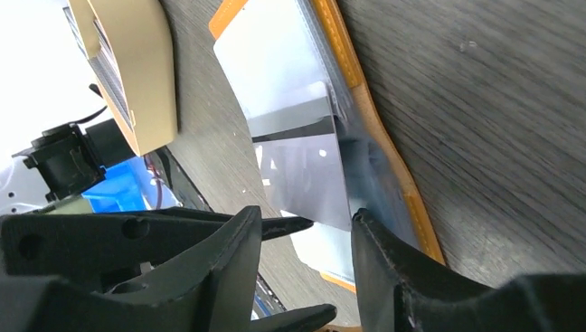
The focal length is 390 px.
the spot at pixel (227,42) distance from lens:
18.3 cm
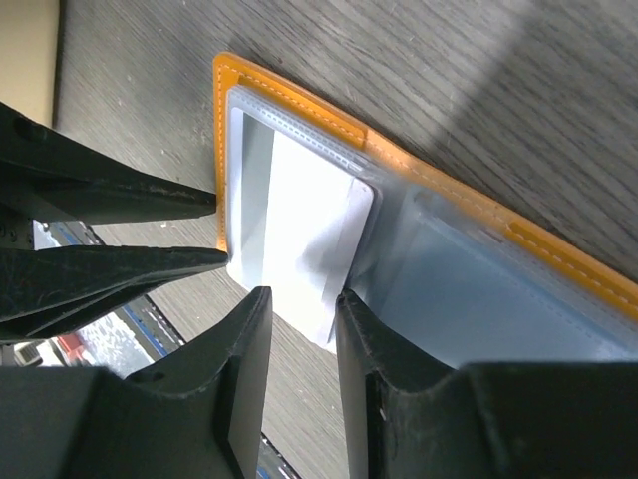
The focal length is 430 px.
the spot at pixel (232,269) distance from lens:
18.9 cm
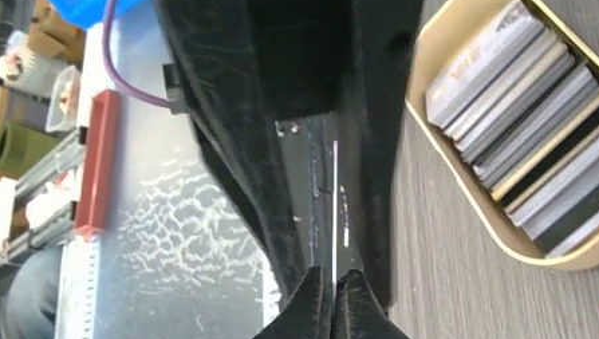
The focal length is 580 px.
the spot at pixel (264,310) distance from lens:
50.1 cm
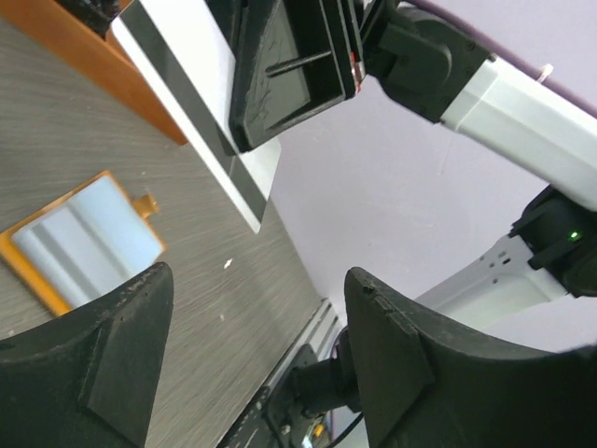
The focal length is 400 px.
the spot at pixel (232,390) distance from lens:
43.3 cm
